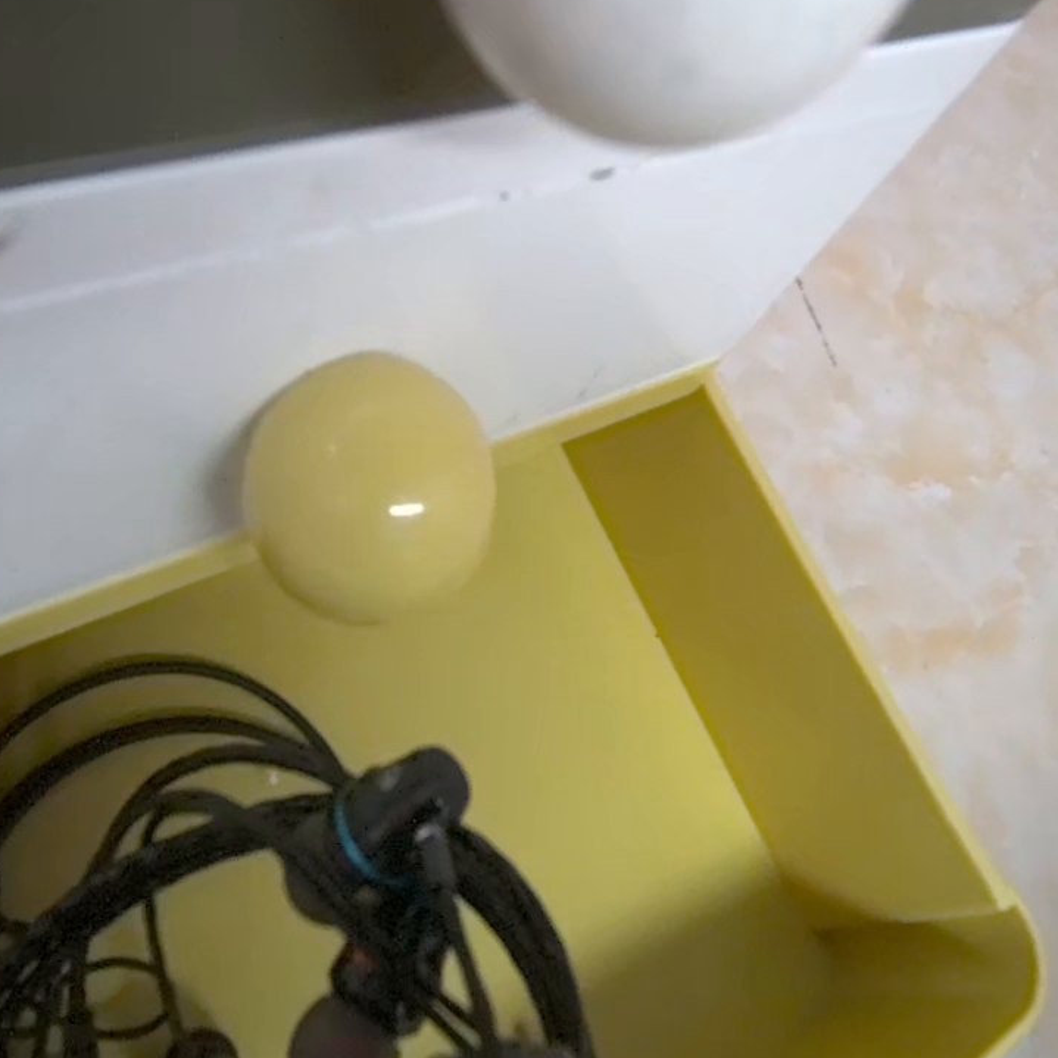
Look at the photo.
**Imagine someone sliding the yellow drawer seen at 645,686 over to the yellow knob. Right or left, in the image?**
left

**If the robot picked up the yellow drawer seen at 645,686 and carried it to the yellow knob, would that object end up farther from the camera or closer to it than where it started?**
closer

**Ignoring horizontal offset, is the yellow drawer seen at 645,686 down or up from the yellow knob in the frame?**
down

**Is the yellow knob too broad to fit between fingers with a 0.012 meters opening? True or false?**
true

